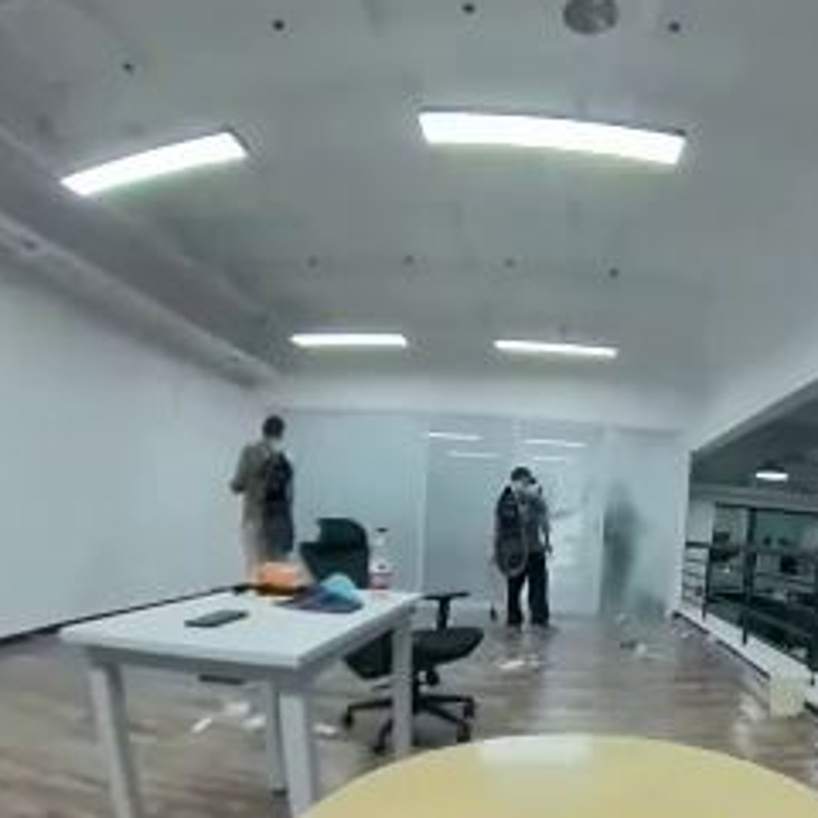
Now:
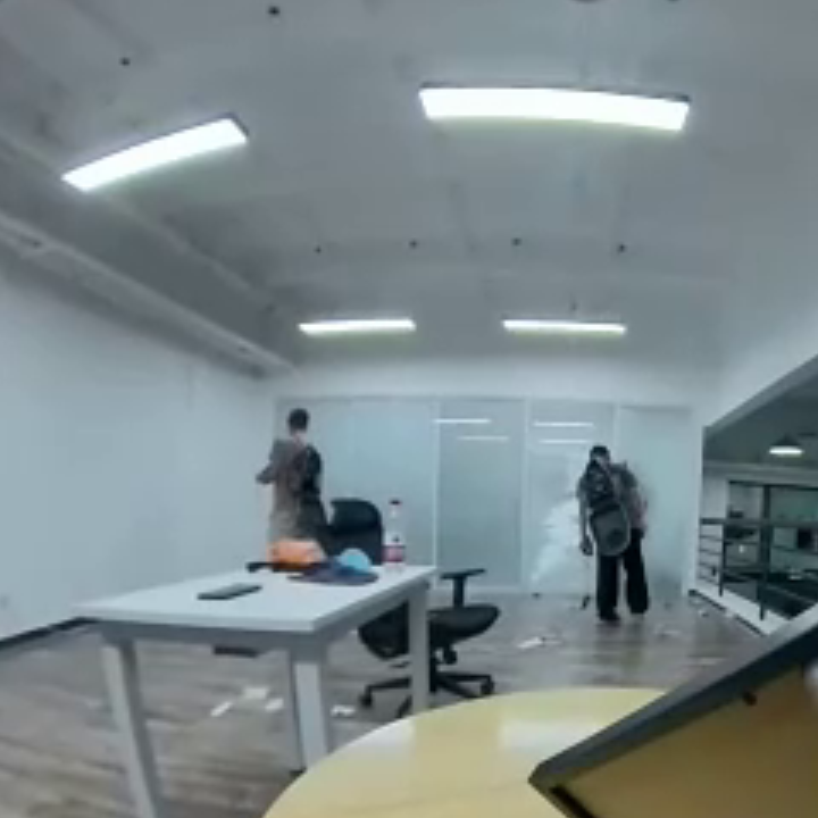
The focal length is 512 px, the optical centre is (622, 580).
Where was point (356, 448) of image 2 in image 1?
[343, 460]
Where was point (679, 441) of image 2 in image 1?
[666, 464]
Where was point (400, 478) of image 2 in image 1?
[387, 493]
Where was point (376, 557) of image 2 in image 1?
[362, 582]
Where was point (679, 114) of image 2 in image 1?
[675, 148]
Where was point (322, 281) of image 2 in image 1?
[315, 292]
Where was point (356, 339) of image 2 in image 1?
[347, 352]
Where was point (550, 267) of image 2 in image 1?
[543, 289]
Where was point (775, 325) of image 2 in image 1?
[763, 354]
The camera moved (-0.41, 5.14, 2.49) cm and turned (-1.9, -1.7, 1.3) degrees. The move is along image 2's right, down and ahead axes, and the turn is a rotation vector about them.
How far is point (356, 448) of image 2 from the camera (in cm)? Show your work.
In image 1: (343, 460)
Lens distortion: too large to triangulate
Estimated depth ≈ 550.4 cm
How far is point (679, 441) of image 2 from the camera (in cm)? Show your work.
In image 1: (666, 464)
Lens distortion: small
Without the rotation = (666, 464) rotated by (1.9, 1.7, -1.3) degrees = (679, 444)
Disparity in y = 444 - 441 = 3 px, too small to triangulate
Estimated depth ≈ 592.1 cm
